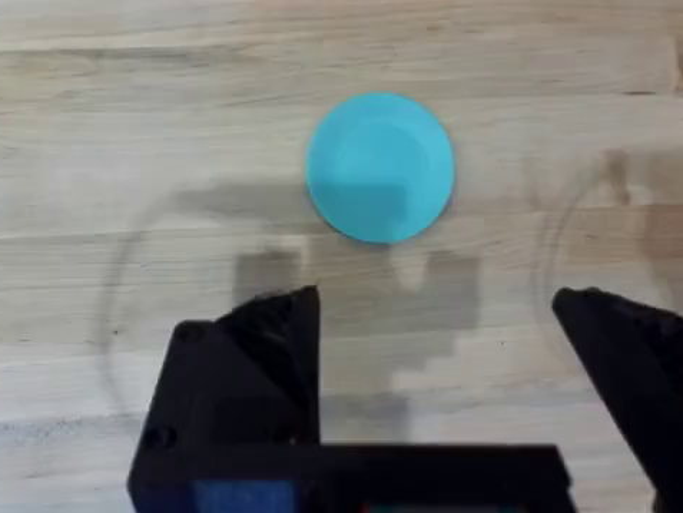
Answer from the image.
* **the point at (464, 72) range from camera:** 42 centimetres
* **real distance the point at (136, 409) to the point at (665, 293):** 44 centimetres
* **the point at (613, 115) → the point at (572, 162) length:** 5 centimetres
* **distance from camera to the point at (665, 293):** 44 centimetres
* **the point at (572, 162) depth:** 43 centimetres
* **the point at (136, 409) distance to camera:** 39 centimetres
